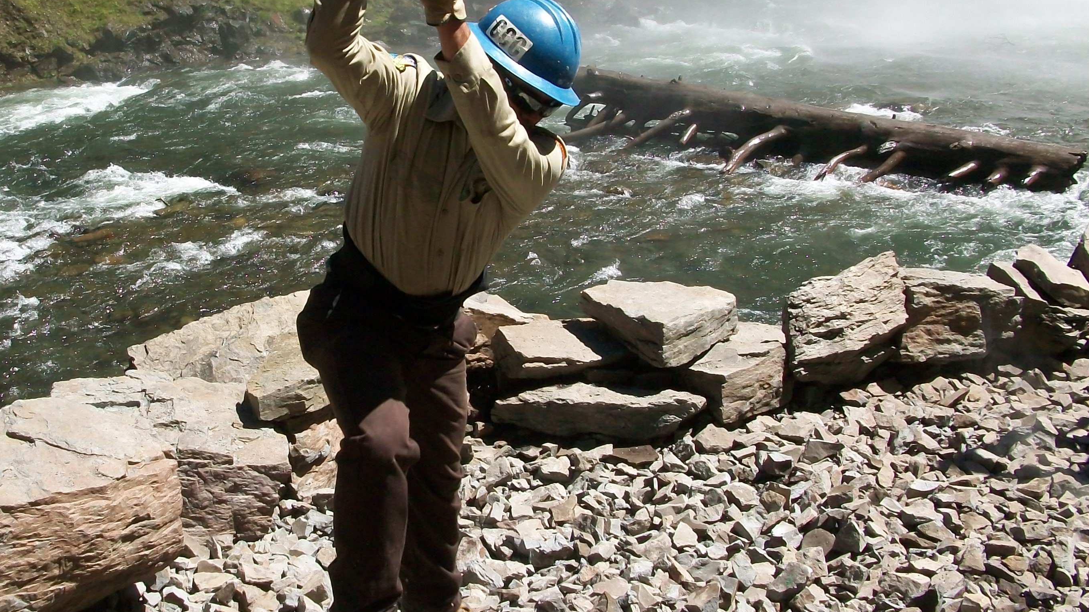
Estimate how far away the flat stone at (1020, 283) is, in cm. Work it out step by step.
Edge pixels: (988, 266), (1048, 302)
Physical size ≈ 32.9 cm
Size in pixels = √((1048 − 988)² + (302 − 266)²) = 70 px
Focal length ≈ 1370 px
Depth = focal length × physical size / size in pixels = 1370 × 32.9 / 70 = 643.9 cm
